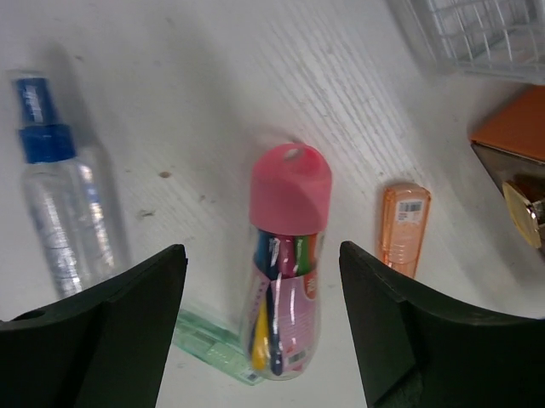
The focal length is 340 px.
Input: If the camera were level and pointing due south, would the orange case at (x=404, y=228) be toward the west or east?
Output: west
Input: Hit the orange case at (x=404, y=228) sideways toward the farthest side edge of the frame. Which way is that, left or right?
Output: left
